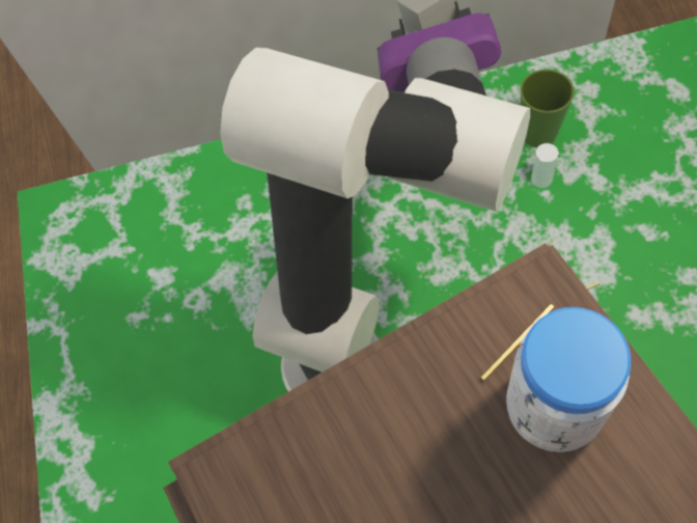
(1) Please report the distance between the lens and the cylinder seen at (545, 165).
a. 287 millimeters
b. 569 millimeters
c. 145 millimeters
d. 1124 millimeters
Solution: d
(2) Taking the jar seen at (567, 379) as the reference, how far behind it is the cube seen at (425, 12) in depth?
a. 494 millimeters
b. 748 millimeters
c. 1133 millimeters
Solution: a
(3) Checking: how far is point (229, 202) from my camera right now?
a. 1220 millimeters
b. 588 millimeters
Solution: a
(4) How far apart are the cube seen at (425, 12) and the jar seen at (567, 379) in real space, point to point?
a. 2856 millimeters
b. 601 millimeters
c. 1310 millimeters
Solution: b
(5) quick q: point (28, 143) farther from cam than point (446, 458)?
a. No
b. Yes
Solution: b
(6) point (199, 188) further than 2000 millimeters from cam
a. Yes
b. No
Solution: b
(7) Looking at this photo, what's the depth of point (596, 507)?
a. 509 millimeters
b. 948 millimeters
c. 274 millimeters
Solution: a
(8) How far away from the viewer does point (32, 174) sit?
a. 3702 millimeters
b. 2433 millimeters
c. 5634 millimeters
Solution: b
